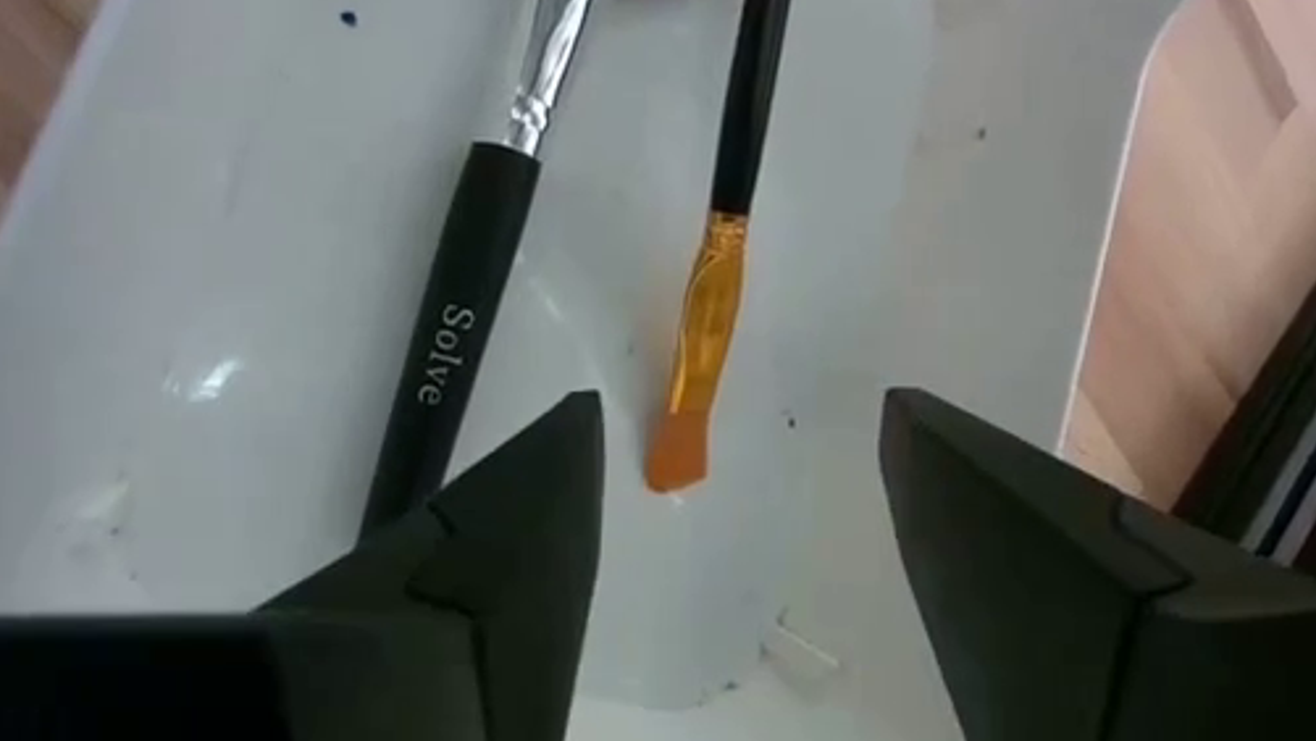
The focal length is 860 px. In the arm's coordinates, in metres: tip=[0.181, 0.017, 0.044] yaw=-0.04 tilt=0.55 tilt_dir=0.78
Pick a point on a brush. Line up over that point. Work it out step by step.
Brush: pixel (676, 466)
Where the gripper would land: (621, 397)
Error right in the image ≈ 0.012 m
Error up in the image ≈ -0.014 m
Image right, in the arm's axes = (cos(yaw), sin(yaw)) = (cos(-0.04), sin(-0.04)) = (0.999, -0.040)
Image up, in the arm's axes = (-sin(yaw), cos(yaw)) = (0.040, 0.999)
Move = error right × image right + error up × image up = 0.012 × (0.999, -0.040) + (-0.014) × (0.040, 0.999) = (0.011, -0.014) m
Target = tip + move = (0.181, 0.017) + (0.011, -0.014) = (0.192, 0.003) m
Length of the move = √(0.011² + (-0.014)²) = 0.018 m
Lined up already (within 0.02 m)? 0.018 < 0.02, so yes
